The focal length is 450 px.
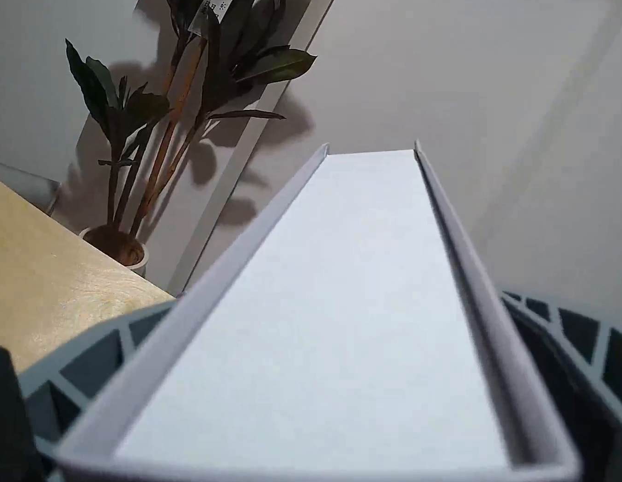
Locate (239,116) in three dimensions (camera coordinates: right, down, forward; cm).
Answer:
(-21.3, -34.9, 127.9)

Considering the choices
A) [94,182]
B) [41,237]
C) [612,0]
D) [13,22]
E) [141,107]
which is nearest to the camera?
[41,237]

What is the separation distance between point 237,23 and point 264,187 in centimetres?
60.2

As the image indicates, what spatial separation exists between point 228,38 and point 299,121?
399 mm

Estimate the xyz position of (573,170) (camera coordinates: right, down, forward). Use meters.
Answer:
(0.746, -0.185, 1.173)

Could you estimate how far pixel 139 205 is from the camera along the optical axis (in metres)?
1.463

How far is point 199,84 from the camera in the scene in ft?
4.198

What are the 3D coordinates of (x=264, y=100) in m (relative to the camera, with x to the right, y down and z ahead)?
(-0.162, -0.449, 1.449)

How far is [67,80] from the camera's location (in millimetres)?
1639

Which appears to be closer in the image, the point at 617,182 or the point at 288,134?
the point at 617,182

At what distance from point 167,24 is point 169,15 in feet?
0.091

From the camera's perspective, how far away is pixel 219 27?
112.7 centimetres

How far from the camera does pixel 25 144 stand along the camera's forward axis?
1.772m

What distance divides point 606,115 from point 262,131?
1099 mm

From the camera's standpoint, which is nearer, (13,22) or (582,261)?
(582,261)

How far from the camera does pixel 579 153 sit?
1155mm

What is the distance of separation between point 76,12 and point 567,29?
172.5 cm

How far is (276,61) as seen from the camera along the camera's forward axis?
121.5 centimetres

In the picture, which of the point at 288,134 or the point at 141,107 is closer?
the point at 141,107

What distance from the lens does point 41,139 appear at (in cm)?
174.1

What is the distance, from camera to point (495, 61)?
1.289m

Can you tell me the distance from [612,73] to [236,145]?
1.127 m

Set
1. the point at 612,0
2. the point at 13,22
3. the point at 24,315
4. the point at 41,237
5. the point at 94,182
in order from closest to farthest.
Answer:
the point at 24,315 < the point at 41,237 < the point at 612,0 < the point at 94,182 < the point at 13,22
